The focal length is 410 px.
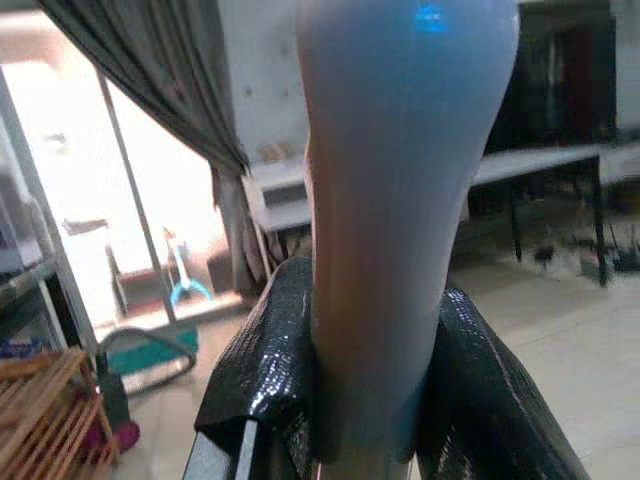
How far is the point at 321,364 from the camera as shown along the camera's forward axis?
64 mm

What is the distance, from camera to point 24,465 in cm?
101.1

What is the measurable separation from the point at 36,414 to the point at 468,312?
1.189 meters

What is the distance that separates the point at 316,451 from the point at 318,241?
3.8cm

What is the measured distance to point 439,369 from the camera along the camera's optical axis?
0.201 ft

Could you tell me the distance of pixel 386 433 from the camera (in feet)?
0.219

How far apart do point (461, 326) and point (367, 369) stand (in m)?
0.016

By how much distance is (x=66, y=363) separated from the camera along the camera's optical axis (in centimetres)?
114.4

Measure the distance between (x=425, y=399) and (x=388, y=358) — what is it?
0.46 inches

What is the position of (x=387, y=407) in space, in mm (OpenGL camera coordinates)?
(10, -26, -64)

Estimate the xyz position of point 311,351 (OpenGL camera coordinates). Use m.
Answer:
(-0.002, -0.017, -0.062)

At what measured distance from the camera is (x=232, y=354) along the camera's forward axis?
0.063 m

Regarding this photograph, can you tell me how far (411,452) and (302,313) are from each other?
1.25 inches

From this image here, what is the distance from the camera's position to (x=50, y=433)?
1134 mm

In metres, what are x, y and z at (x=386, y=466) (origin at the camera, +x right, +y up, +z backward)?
(0.011, -0.039, -0.070)

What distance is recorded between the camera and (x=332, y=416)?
0.066 metres

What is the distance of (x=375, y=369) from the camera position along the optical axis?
0.061 metres
